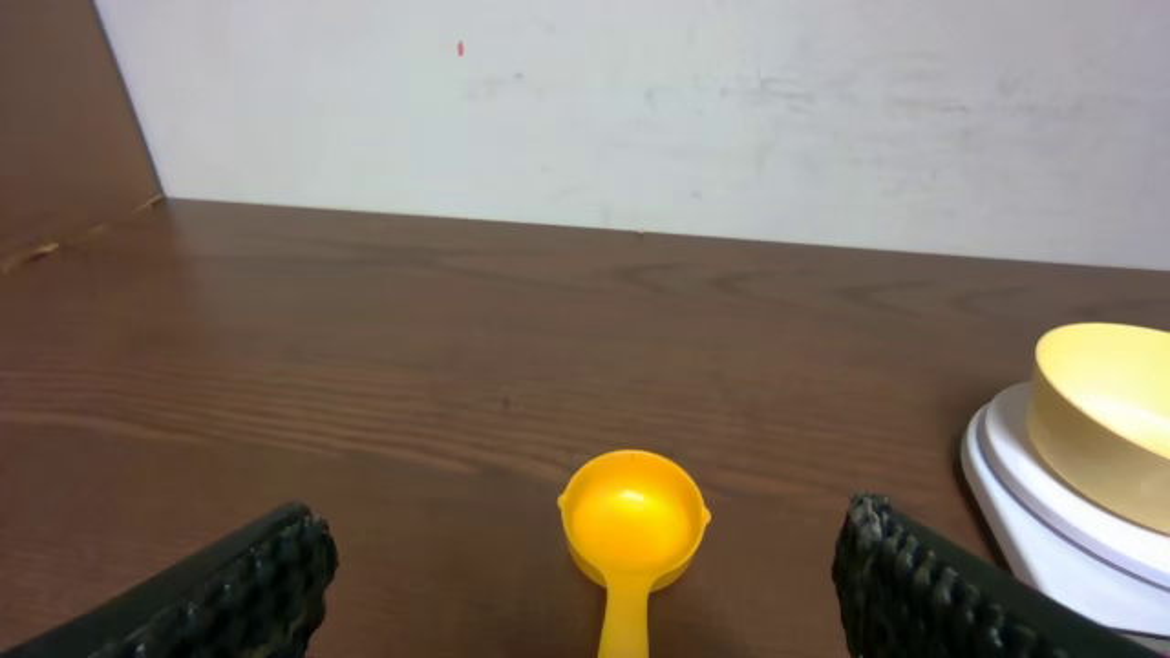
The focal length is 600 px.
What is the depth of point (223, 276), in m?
0.501
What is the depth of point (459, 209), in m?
0.614
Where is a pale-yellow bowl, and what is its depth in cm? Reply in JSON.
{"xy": [1119, 350], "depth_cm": 30.6}
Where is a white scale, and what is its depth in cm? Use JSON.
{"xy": [1090, 558], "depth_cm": 26.0}
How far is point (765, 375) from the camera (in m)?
0.405
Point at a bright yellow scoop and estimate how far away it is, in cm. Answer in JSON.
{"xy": [635, 514], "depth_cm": 27.8}
